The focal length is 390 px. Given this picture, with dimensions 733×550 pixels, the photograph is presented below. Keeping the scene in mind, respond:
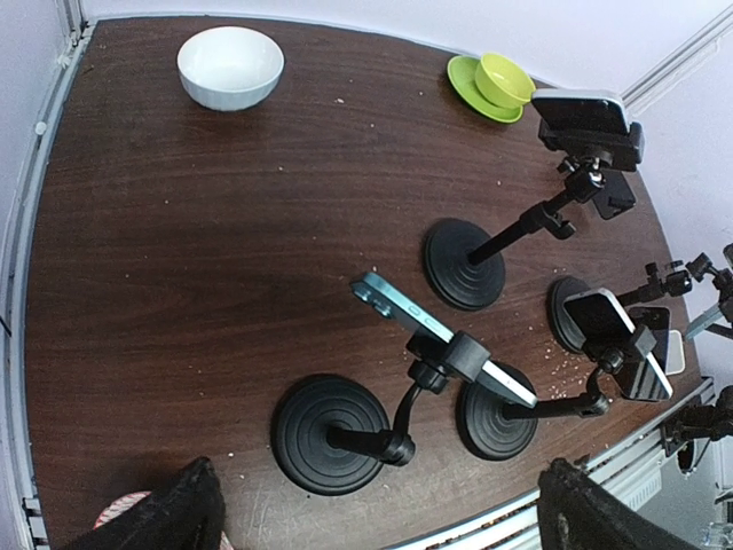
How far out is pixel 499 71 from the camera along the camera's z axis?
575 millimetres

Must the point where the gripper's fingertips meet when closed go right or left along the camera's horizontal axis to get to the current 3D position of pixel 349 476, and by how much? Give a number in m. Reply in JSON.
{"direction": "left", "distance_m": 0.025}

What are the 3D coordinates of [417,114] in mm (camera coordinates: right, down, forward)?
(59, -245, 510)

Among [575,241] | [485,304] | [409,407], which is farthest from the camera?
[575,241]

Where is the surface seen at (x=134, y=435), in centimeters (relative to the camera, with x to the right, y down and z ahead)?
(-21.1, 13.0, 27.4)

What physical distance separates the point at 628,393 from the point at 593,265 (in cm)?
27.1

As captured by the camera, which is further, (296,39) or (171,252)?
(296,39)

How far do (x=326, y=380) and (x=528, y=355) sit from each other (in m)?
0.26

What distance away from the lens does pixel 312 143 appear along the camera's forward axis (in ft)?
1.41

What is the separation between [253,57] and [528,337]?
48.2 cm

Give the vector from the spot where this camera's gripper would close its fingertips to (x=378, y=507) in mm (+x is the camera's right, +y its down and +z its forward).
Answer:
(1, 160, 239)

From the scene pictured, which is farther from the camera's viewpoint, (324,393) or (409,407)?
(324,393)

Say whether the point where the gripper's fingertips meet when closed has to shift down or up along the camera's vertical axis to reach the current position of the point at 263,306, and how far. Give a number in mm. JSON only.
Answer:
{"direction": "up", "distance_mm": 34}

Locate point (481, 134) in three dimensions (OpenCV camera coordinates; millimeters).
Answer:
(162, -234, 549)

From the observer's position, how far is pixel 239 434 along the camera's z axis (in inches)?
12.20

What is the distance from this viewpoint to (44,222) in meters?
0.29

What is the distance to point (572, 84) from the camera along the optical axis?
2.429 feet

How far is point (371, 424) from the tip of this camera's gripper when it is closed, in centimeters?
25.8

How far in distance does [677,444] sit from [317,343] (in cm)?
66.8

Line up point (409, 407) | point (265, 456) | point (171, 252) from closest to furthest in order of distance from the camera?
point (409, 407) < point (265, 456) < point (171, 252)

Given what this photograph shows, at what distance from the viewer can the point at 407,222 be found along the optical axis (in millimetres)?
443

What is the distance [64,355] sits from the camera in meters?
0.27

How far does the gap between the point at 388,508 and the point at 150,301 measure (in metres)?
0.30

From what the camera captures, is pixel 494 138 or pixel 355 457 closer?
pixel 355 457

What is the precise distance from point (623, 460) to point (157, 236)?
2.244 feet

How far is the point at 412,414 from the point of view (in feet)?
1.23

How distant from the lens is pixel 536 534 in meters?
0.38
